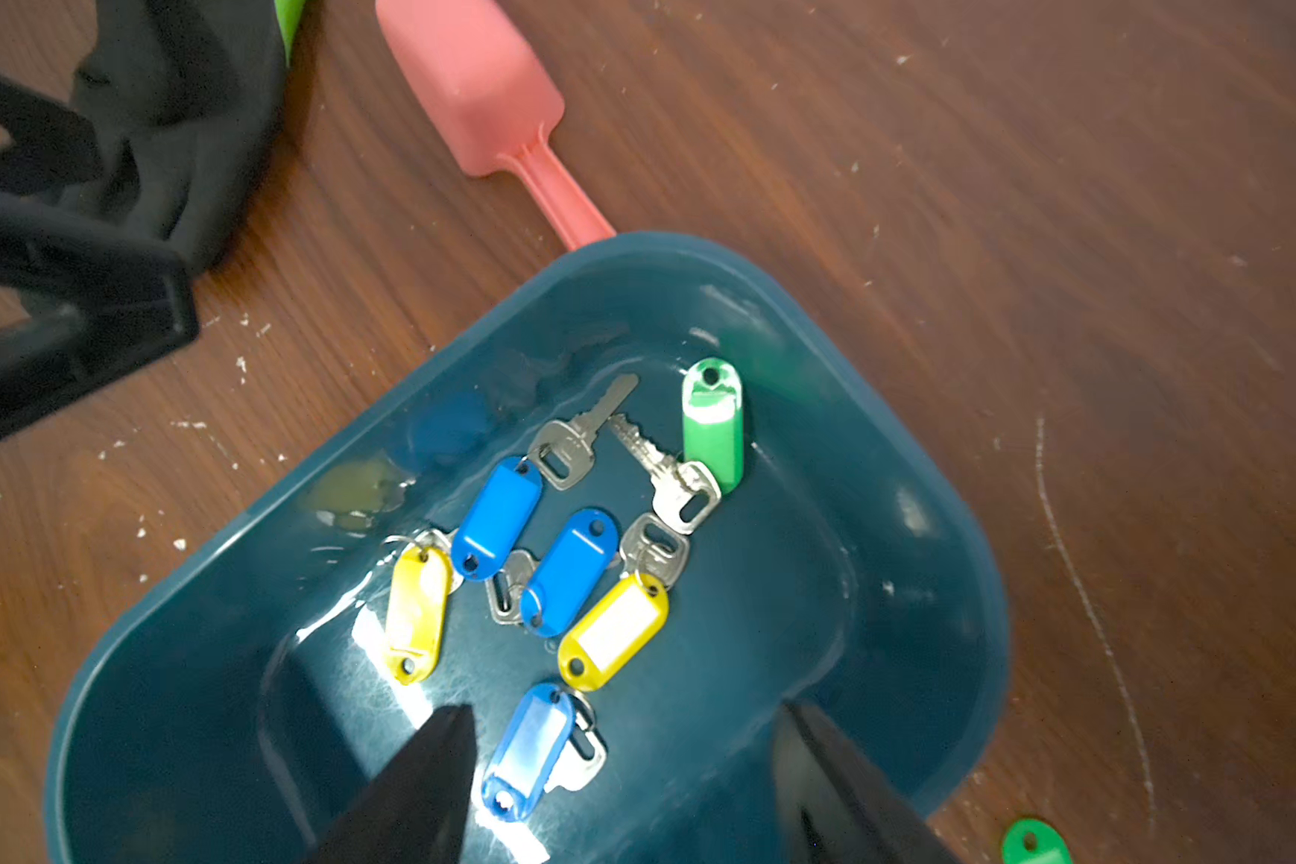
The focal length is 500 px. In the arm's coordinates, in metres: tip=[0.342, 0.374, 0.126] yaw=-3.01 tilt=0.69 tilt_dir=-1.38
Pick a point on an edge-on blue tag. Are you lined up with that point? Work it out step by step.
Edge-on blue tag: at (543, 721)
Going straight down, the gripper lands at: (618, 655)
Error right in the picture ~ -0.028 m
Error up in the picture ~ -0.022 m
Picture right, in the arm's axes = (cos(yaw), sin(yaw)) = (cos(-3.01), sin(-3.01)) = (-0.991, -0.131)
Picture up, in the arm's axes = (-sin(yaw), cos(yaw)) = (0.131, -0.991)
Move = error right * picture right + error up * picture up = -0.028 * (-0.991, -0.131) + (-0.022) * (0.131, -0.991) = (0.025, 0.025) m
Goal = tip + move = (0.342, 0.374) + (0.025, 0.025) = (0.367, 0.399) m
Distance to move = sqrt(0.025**2 + 0.025**2) = 0.035 m
Lined up (within 0.02 m)? 0.035 >= 0.02, so no
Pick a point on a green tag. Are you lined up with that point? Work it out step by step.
Green tag: at (712, 393)
Going straight down, the gripper lands at: (618, 655)
Error right in the picture ~ 0.035 m
Error up in the picture ~ 0.091 m
Picture right, in the arm's axes = (cos(yaw), sin(yaw)) = (cos(-3.01), sin(-3.01)) = (-0.991, -0.131)
Picture up, in the arm's axes = (-sin(yaw), cos(yaw)) = (0.131, -0.991)
Move = error right * picture right + error up * picture up = 0.035 * (-0.991, -0.131) + 0.091 * (0.131, -0.991) = (-0.023, -0.095) m
Goal = tip + move = (0.342, 0.374) + (-0.023, -0.095) = (0.319, 0.279) m
Distance to move = sqrt((-0.023)**2 + (-0.095)**2) = 0.098 m
Lined up (within 0.02 m)? 0.098 >= 0.02, so no
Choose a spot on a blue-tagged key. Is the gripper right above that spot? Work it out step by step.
Blue-tagged key: at (573, 566)
Going straight down, the gripper lands at: (618, 655)
Error right in the picture ~ -0.018 m
Error up in the picture ~ 0.031 m
Picture right, in the arm's axes = (cos(yaw), sin(yaw)) = (cos(-3.01), sin(-3.01)) = (-0.991, -0.131)
Picture up, in the arm's axes = (-sin(yaw), cos(yaw)) = (0.131, -0.991)
Move = error right * picture right + error up * picture up = -0.018 * (-0.991, -0.131) + 0.031 * (0.131, -0.991) = (0.022, -0.028) m
Goal = tip + move = (0.342, 0.374) + (0.022, -0.028) = (0.364, 0.346) m
Distance to move = sqrt(0.022**2 + (-0.028)**2) = 0.036 m
Lined up (within 0.02 m)? 0.036 >= 0.02, so no
